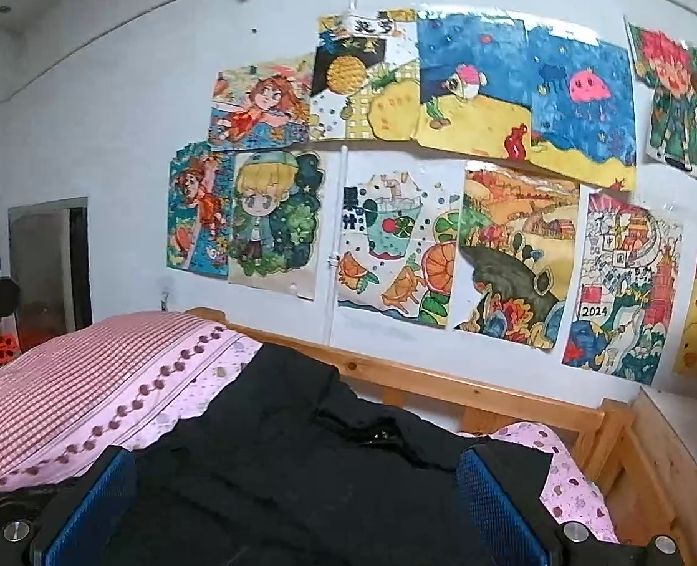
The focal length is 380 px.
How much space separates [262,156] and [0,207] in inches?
72.21

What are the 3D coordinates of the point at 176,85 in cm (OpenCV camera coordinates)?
(-48.4, -61.8, 96.9)

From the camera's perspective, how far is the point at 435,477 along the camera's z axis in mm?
422

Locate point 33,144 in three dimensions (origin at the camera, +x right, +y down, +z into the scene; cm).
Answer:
(-145.1, -74.4, 130.3)

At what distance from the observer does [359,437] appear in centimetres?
48.3

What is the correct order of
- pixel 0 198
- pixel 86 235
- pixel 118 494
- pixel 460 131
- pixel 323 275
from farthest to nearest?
pixel 0 198 > pixel 86 235 > pixel 323 275 > pixel 460 131 > pixel 118 494

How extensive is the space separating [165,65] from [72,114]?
1.880 feet

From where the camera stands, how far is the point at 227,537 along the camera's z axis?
0.304 metres

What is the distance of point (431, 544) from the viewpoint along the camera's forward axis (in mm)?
320

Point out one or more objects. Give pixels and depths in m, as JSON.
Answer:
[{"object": "red-and-white checked cover", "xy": [54, 379], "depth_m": 0.420}]

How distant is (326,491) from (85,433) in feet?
1.103

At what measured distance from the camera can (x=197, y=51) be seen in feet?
3.057

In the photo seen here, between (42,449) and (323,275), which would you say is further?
(323,275)

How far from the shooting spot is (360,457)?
0.423 meters

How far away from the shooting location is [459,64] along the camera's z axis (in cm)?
71.6

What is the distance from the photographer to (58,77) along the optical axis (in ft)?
3.921

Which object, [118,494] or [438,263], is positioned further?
[438,263]

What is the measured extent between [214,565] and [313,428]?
0.253 meters
